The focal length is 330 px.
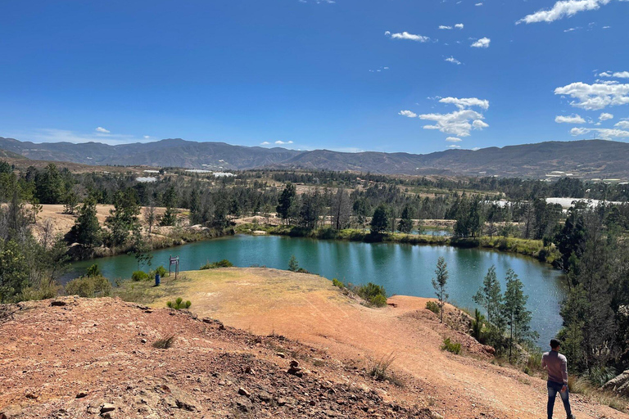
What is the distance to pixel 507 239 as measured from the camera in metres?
63.2

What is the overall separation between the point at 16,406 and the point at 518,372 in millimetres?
15298

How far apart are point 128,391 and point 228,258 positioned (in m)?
42.2

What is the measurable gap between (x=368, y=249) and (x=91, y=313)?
174 ft

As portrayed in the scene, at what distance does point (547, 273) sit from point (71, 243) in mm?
64532

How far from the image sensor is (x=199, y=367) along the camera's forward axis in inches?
318

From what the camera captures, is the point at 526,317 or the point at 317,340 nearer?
the point at 317,340

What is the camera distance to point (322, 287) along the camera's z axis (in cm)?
2344

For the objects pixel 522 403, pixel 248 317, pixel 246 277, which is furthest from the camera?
pixel 246 277

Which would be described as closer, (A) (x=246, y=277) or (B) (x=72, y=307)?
(B) (x=72, y=307)

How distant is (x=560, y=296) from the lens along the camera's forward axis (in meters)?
35.0

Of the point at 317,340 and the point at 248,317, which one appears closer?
the point at 317,340

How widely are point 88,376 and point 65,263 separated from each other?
41699 mm

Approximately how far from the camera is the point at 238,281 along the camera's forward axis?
24.2 meters

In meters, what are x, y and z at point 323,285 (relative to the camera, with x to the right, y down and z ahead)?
(0.68, 5.50, 24.30)

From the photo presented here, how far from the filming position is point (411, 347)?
1441 cm

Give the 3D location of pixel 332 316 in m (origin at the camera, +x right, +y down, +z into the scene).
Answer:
(0.93, 5.64, 17.66)

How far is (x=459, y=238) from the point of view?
2665 inches

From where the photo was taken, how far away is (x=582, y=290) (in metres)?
21.8

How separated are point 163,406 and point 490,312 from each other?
70.6 feet

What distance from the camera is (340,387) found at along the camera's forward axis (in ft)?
27.3

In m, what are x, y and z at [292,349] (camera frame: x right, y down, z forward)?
(-0.72, 4.64, 11.11)

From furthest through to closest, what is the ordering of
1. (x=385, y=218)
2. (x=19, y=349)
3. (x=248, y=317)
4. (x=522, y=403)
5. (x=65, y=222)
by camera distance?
(x=385, y=218)
(x=65, y=222)
(x=248, y=317)
(x=522, y=403)
(x=19, y=349)
